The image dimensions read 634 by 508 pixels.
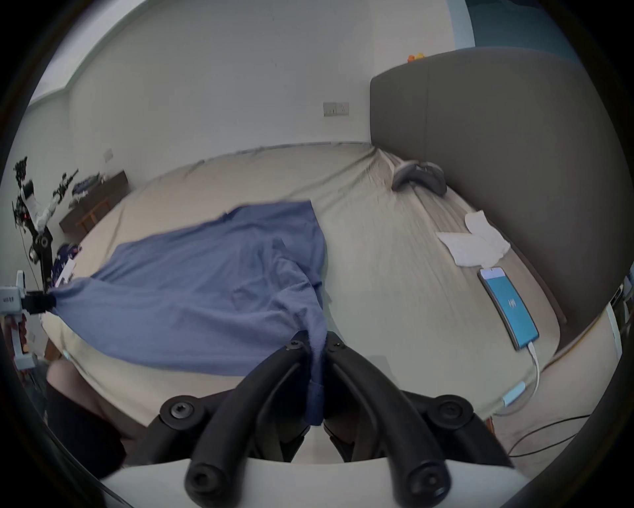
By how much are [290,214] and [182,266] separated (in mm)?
237

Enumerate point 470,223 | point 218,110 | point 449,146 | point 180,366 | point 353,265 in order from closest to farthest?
point 180,366, point 353,265, point 470,223, point 449,146, point 218,110

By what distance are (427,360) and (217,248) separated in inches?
14.46

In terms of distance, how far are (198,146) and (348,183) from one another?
1.29m

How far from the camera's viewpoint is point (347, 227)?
0.36m

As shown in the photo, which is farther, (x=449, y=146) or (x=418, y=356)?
(x=449, y=146)

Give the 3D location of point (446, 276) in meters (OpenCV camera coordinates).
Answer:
(0.209, 0.036, 0.256)

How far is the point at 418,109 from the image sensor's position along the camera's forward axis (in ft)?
1.71

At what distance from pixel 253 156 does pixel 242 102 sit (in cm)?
48.5

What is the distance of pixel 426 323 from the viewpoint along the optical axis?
206mm

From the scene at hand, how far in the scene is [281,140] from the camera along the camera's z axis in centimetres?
116.7

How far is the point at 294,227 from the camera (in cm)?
33.9

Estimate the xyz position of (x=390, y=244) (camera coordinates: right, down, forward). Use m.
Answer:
(0.133, -0.018, 0.322)

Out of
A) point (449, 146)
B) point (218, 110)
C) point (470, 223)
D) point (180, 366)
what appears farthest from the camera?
point (218, 110)

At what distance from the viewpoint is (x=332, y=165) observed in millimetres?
694

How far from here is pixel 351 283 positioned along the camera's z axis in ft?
0.87

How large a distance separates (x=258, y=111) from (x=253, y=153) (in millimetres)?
324

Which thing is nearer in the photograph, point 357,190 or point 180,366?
point 180,366

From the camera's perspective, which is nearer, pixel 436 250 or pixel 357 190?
pixel 436 250

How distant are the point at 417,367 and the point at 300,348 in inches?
6.57

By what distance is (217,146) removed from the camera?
1123 mm

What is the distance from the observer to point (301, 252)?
28.6cm

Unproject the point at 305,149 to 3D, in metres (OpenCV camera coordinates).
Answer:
(-0.065, -0.617, 0.993)
